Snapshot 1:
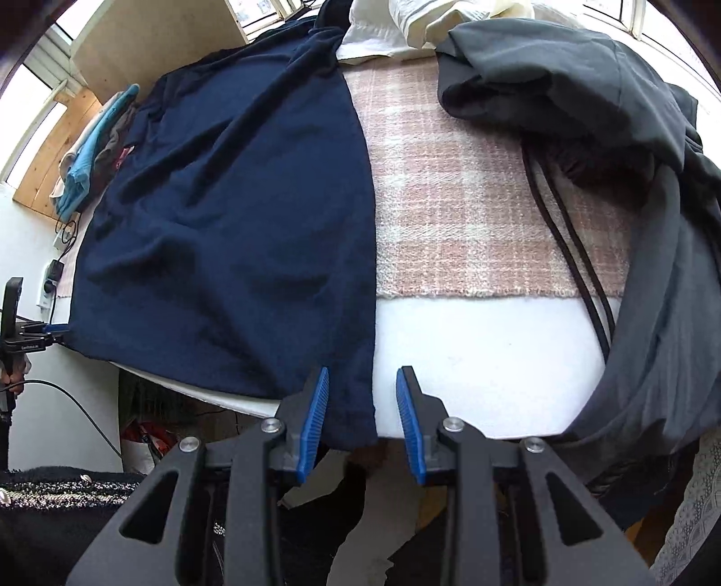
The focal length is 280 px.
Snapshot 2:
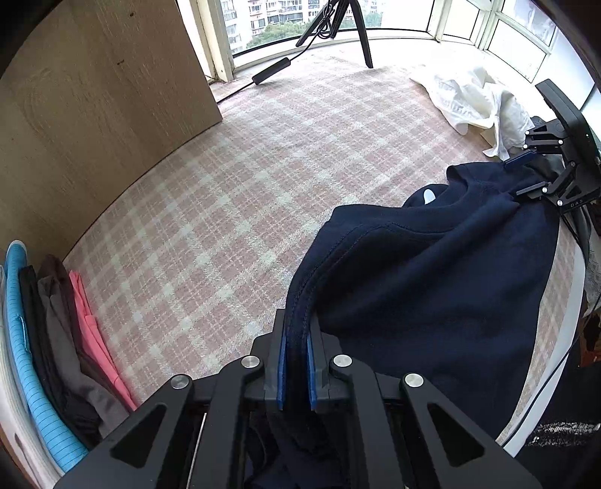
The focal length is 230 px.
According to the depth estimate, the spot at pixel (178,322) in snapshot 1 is 15.9 cm from the camera.
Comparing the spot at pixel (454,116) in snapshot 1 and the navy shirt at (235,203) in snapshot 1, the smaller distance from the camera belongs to the spot at pixel (454,116) in snapshot 1.
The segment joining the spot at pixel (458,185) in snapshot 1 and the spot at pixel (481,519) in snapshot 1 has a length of 14.4 cm.
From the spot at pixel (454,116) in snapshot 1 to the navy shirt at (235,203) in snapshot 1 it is 15.3 cm.
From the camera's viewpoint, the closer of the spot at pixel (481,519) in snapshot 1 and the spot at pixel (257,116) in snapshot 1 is the spot at pixel (481,519) in snapshot 1.
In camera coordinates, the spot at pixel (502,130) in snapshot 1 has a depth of 13.3 cm.
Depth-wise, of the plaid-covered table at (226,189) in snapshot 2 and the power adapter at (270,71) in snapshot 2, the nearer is the plaid-covered table.
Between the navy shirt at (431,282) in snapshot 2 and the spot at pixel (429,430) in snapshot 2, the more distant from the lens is the navy shirt at (431,282) in snapshot 2.
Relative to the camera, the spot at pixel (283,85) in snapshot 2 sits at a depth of 29.2 cm.
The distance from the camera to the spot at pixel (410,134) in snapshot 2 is 25.0 cm.
